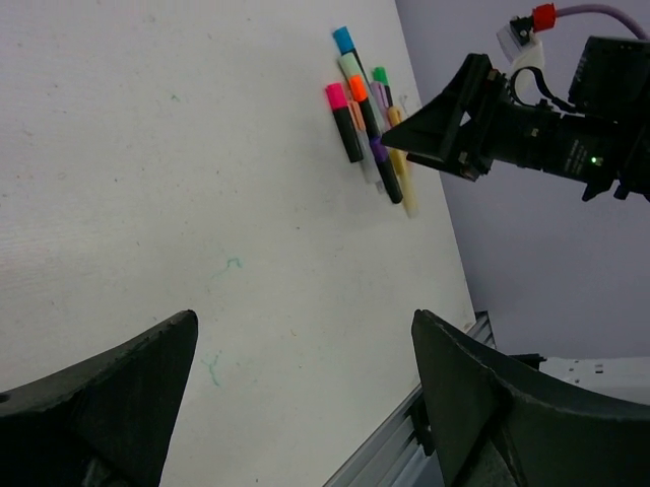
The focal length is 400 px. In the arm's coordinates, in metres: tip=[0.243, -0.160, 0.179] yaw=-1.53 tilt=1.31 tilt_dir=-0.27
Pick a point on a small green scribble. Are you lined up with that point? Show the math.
Small green scribble: pixel (236, 261)
Going straight down, the gripper lands at: (111, 340)
Error right in the image ~ 0.094 m
Error up in the image ~ 0.076 m
Image right, in the arm's axes = (cos(yaw), sin(yaw)) = (cos(-1.53), sin(-1.53)) = (0.041, -0.999)
Image up, in the arm's axes = (-sin(yaw), cos(yaw)) = (0.999, 0.041)
Move = error right * image right + error up * image up = 0.094 * (0.041, -0.999) + 0.076 * (0.999, 0.041) = (0.080, -0.091) m
Goal = tip + move = (0.243, -0.160) + (0.080, -0.091) = (0.323, -0.251) m
Length of the move = sqrt(0.080**2 + (-0.091)**2) = 0.121 m
Lined up (within 0.02 m)? 0.121 >= 0.02, so no
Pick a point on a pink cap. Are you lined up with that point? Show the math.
Pink cap: pixel (335, 90)
Going straight down, the gripper lands at: (111, 340)
Error right in the image ~ 0.220 m
Error up in the image ~ 0.335 m
Image right, in the arm's axes = (cos(yaw), sin(yaw)) = (cos(-1.53), sin(-1.53)) = (0.041, -0.999)
Image up, in the arm's axes = (-sin(yaw), cos(yaw)) = (0.999, 0.041)
Move = error right * image right + error up * image up = 0.220 * (0.041, -0.999) + 0.335 * (0.999, 0.041) = (0.344, -0.206) m
Goal = tip + move = (0.243, -0.160) + (0.344, -0.206) = (0.587, -0.366) m
Length of the move = sqrt(0.344**2 + (-0.206)**2) = 0.401 m
Lined up (within 0.02 m)? 0.401 >= 0.02, so no
